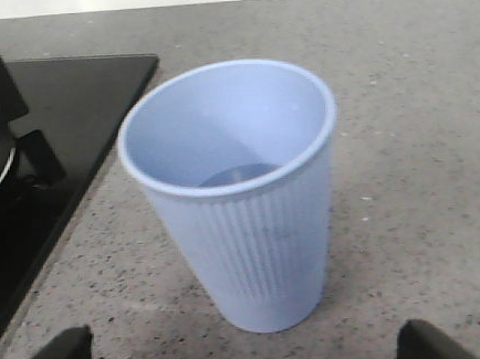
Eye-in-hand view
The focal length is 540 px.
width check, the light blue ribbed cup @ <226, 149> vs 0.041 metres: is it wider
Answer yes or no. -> yes
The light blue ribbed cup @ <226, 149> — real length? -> Somewhere around 0.107 metres.
